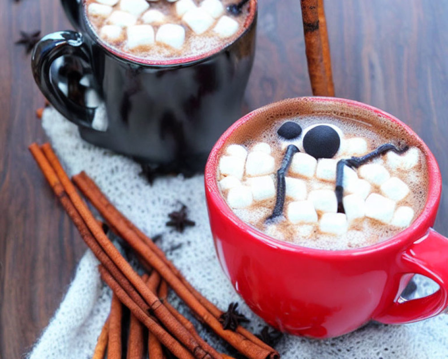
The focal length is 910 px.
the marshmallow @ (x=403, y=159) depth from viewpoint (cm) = 41.3
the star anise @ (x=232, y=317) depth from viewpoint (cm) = 44.1
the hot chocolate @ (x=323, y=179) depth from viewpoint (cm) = 40.5
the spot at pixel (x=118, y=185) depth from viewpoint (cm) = 50.8
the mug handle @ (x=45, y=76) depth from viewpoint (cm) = 46.8
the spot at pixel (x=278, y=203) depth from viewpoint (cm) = 39.9
